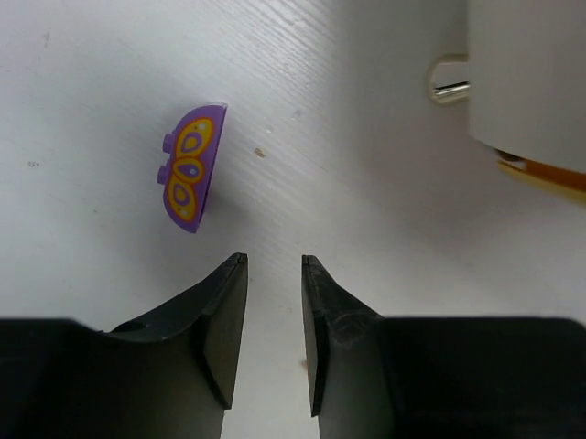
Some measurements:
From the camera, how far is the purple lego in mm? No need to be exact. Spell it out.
One hundred sixty-seven millimetres.

